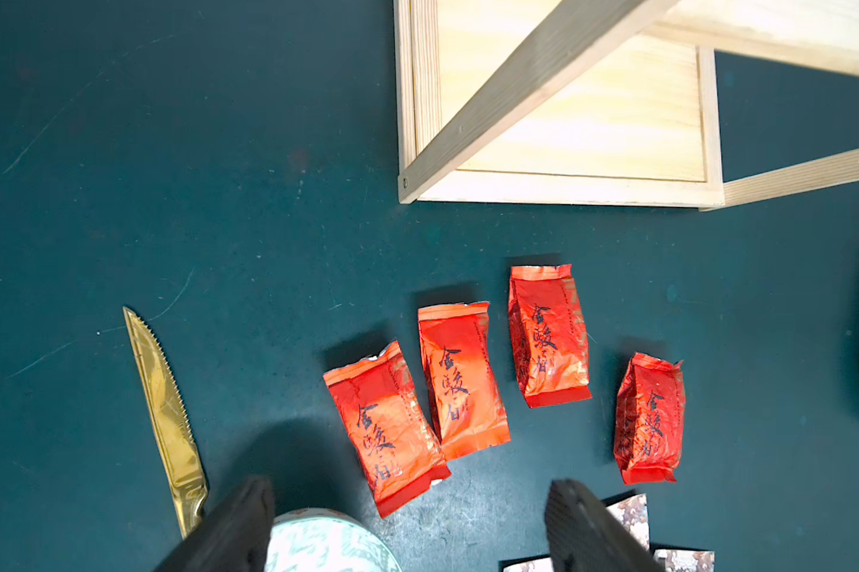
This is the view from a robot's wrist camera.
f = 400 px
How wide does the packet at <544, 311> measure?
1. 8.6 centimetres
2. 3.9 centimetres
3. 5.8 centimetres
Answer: 3
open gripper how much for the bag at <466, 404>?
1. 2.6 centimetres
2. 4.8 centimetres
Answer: 2
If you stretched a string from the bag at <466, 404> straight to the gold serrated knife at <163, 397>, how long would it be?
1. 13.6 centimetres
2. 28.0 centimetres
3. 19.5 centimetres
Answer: 3
